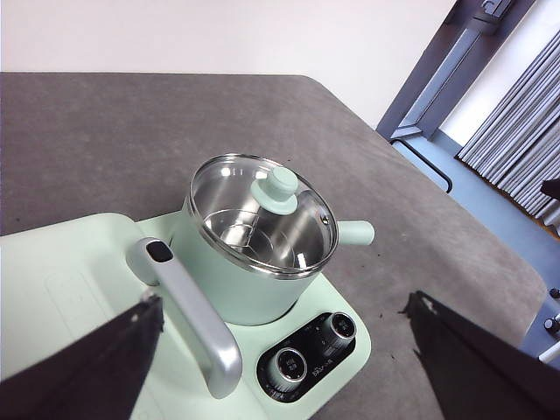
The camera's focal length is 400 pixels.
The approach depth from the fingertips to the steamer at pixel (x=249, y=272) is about 20 centimetres.
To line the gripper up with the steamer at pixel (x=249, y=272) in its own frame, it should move 3 centimetres to the left and 10 centimetres down.
